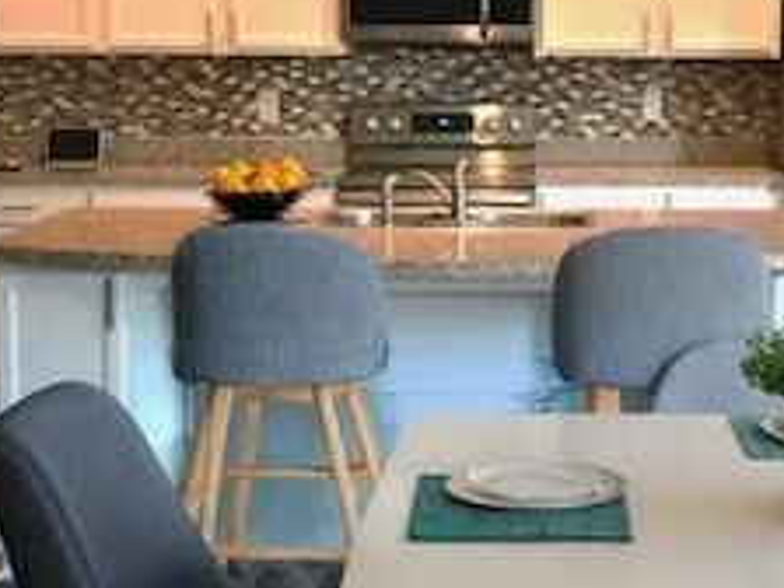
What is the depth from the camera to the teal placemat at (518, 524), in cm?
183.8
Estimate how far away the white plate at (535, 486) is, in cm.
194.3
